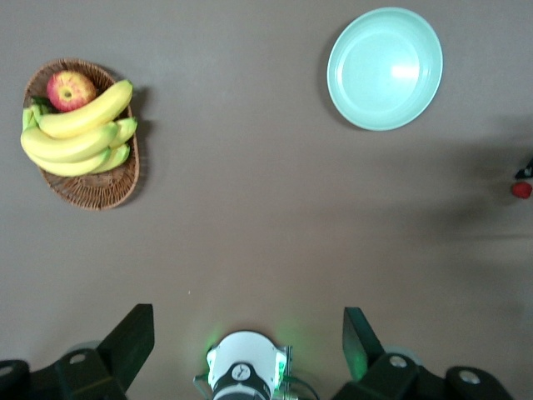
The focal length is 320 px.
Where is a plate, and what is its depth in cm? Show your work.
Location: (386, 57)
Endpoints: (327, 69), (441, 69)
Span in pixels = 441 − 327 = 114 px
Physical span ≈ 19.8 cm
Distance from the camera = focal length × physical span ÷ span in pixels = 320 × 19.8 ÷ 114 = 55.6 cm
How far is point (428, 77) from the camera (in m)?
0.568
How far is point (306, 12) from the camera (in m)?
0.559
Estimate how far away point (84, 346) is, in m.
0.786
